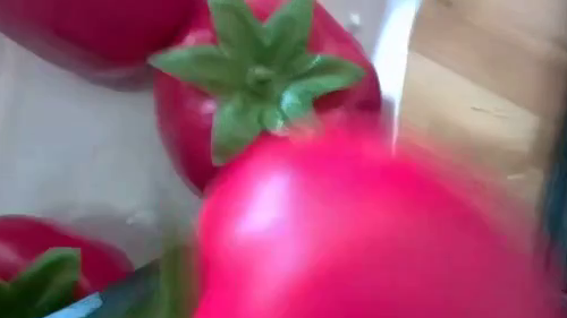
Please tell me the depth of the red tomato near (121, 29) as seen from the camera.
0.118m
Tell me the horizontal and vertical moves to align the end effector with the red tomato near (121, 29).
0.063m left / 0.067m up
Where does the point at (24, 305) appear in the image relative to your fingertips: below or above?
below
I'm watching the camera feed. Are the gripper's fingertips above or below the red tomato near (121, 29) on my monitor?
below
